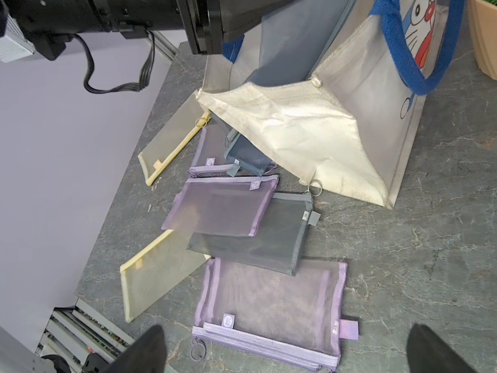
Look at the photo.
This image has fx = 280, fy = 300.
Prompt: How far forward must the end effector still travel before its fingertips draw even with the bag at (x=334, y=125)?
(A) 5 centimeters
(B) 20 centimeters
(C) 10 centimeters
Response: (B) 20 centimeters

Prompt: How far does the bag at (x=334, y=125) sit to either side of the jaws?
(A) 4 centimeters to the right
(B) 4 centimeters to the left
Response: (A) 4 centimeters to the right

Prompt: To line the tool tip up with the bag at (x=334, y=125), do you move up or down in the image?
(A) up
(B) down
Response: (A) up

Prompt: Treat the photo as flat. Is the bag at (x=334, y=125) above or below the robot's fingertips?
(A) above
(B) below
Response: (A) above

